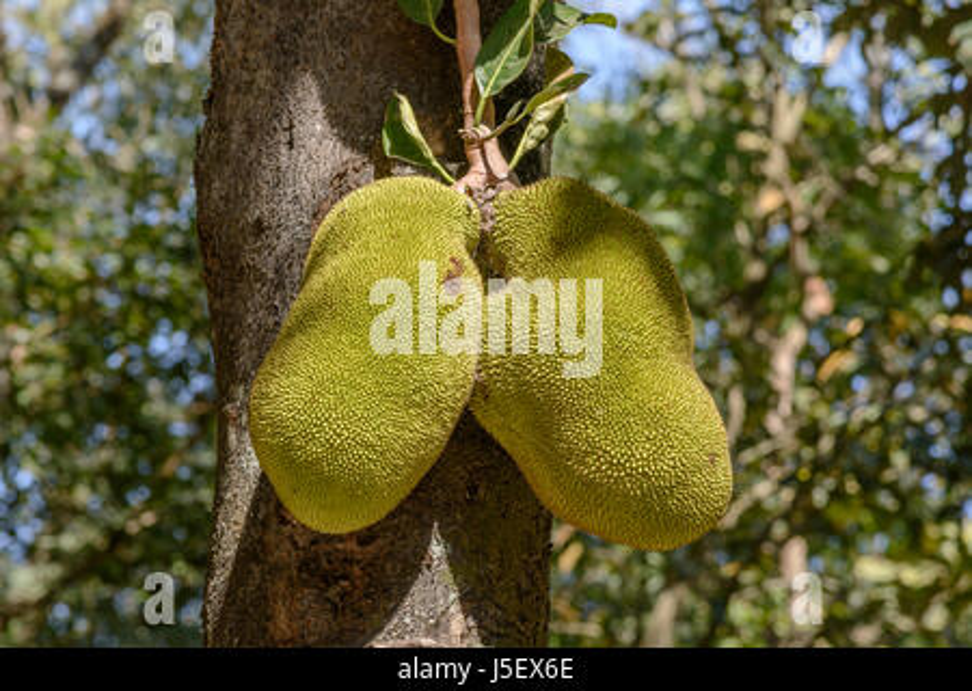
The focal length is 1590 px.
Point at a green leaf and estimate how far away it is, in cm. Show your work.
Location: (549, 102)
Edge pixels: (515, 167), (569, 57)
Apparent size = √((569 − 515)² + (167 − 57)²) = 123 px
Real size ≈ 12.4 cm
Distance from the camera = focal length × real size / apparent size = 1590 × 12.4 / 123 = 160.3 cm
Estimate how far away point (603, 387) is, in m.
1.434
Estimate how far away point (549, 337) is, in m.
1.439
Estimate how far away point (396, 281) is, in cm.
142.8
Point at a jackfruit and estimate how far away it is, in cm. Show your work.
Location: (636, 391)
Edge pixels: (541, 184), (657, 547)
Apparent size = √((657 − 541)² + (547 − 184)²) = 381 px
Real size ≈ 34.9 cm
Distance from the camera = focal length × real size / apparent size = 1590 × 34.9 / 381 = 145.6 cm
